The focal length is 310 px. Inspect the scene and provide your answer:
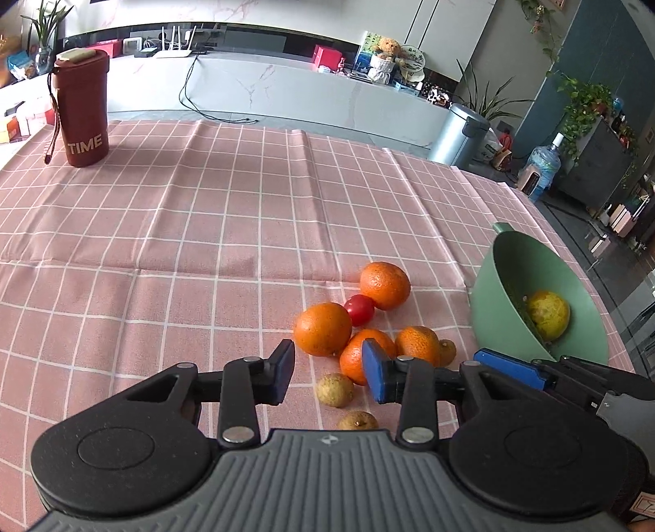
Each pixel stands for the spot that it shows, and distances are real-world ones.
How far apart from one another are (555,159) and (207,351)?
2.68m

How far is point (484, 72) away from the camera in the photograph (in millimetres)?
1608

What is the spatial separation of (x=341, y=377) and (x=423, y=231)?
25.5 cm

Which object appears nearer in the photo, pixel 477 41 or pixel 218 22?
pixel 218 22

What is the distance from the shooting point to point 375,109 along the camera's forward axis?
1558 mm

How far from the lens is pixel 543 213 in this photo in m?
1.84

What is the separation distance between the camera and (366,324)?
26.8 cm

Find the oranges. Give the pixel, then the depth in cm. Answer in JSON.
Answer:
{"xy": [323, 334], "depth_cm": 21.1}

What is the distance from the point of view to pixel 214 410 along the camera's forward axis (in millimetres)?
184

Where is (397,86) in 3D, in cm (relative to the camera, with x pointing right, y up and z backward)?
(41.1, 112.4, -155.6)

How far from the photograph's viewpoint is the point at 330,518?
1.51 inches

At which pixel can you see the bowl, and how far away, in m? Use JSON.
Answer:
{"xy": [486, 303], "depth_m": 0.252}

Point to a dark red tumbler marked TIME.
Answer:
[82,109]

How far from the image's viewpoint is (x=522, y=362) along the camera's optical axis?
0.17 m

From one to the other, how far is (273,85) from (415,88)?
2.862 ft

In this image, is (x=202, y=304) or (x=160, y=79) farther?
(x=160, y=79)

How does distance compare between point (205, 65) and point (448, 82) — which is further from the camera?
point (448, 82)

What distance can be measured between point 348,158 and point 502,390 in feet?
1.50

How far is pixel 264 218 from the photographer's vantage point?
324mm

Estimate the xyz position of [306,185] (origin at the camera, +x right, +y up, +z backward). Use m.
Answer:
(-0.030, 0.115, -0.386)
